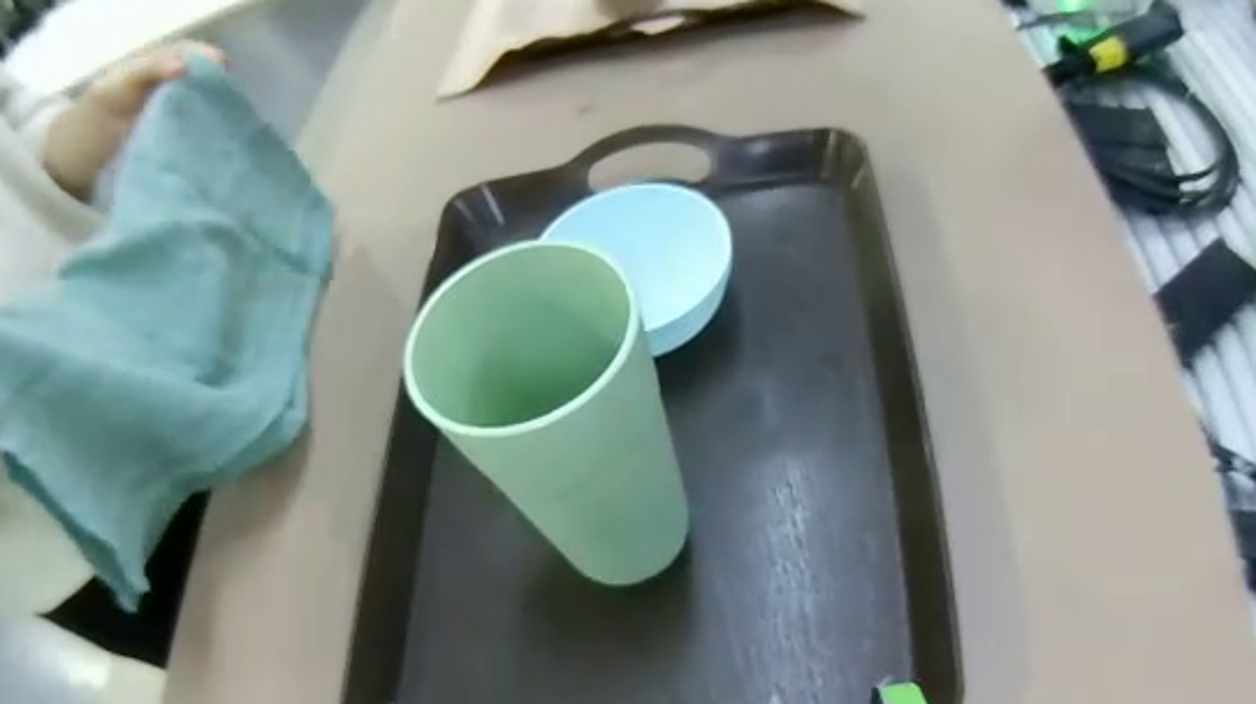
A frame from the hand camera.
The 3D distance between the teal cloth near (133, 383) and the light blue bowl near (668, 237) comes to 31 centimeters.
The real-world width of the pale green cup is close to 8 centimeters.
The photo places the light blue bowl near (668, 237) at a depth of 45 centimeters.
